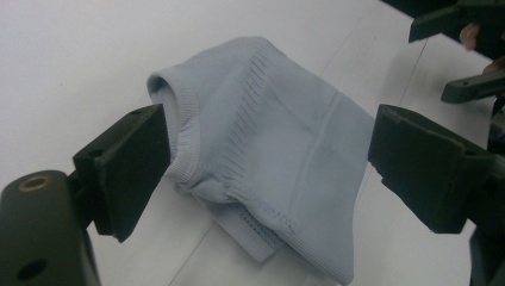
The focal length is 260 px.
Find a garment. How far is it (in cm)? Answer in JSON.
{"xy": [270, 134], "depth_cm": 19.4}
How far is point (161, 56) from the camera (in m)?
0.256
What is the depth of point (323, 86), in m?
0.233
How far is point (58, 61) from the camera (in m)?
0.232
